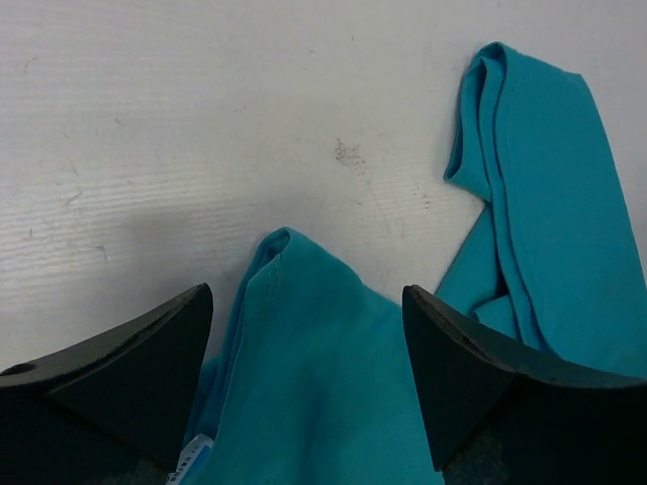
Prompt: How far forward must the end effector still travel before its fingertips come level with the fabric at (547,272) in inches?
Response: approximately 2.7 inches

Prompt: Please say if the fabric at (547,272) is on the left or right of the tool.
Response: right

